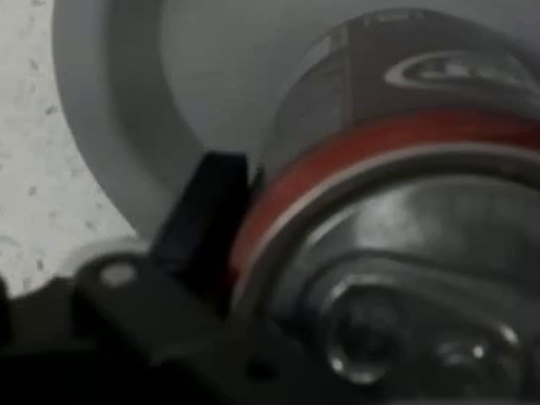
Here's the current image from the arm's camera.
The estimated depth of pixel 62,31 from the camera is 20.1 cm.
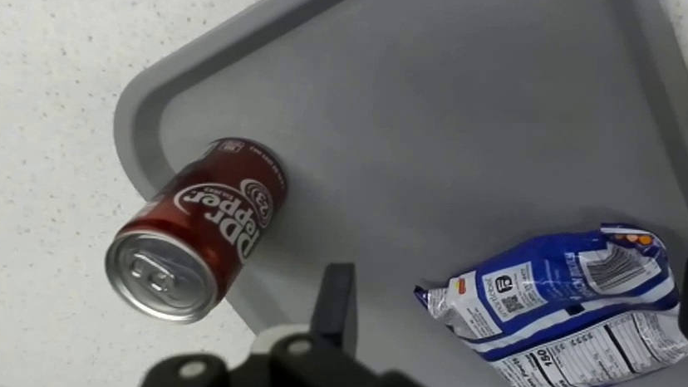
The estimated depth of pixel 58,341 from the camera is 48.3 cm.
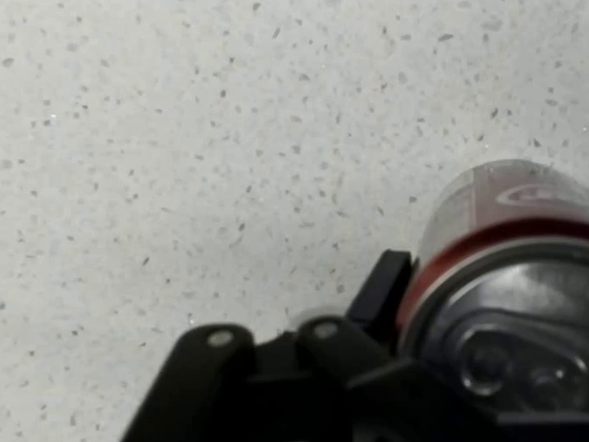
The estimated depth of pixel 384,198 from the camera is 20.9 cm.
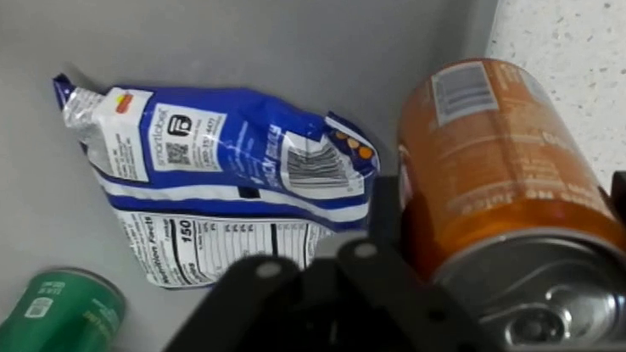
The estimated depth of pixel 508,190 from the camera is 12.9 cm.
